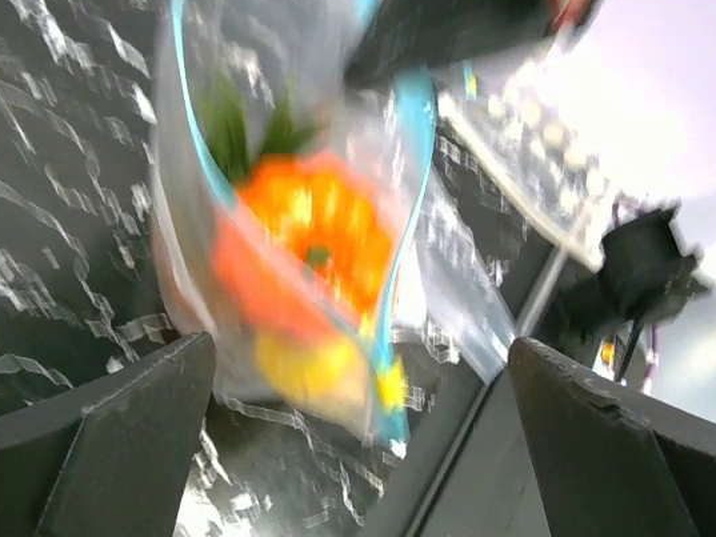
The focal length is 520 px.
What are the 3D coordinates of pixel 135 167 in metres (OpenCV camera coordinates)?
(-0.185, -0.084, 0.436)

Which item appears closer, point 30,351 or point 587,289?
point 30,351

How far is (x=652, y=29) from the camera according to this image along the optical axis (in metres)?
0.611

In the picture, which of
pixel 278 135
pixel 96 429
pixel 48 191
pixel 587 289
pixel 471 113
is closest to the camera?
pixel 96 429

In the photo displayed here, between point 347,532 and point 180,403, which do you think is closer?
point 180,403

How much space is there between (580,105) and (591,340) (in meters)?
0.320

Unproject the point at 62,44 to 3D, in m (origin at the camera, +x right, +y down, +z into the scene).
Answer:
(-0.263, -0.199, 0.469)

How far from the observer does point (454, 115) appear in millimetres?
628

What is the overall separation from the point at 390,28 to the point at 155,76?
0.362 m

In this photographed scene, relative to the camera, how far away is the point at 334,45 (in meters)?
0.224

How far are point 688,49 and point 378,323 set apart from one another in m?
0.628

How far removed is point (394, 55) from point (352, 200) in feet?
0.199

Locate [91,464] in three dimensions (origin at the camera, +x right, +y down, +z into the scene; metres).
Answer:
(-0.046, 0.034, 0.088)

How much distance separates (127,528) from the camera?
101mm

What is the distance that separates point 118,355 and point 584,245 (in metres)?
0.501

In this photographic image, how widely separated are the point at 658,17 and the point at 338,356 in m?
0.627

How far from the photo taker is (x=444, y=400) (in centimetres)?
43.9

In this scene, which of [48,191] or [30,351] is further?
[48,191]

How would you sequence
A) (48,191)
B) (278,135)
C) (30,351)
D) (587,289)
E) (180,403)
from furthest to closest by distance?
1. (587,289)
2. (48,191)
3. (30,351)
4. (278,135)
5. (180,403)

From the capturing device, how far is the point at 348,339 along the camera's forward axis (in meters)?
0.187

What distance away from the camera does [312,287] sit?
0.185m

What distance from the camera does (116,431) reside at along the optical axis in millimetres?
96

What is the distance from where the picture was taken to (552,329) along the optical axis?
1.703ft
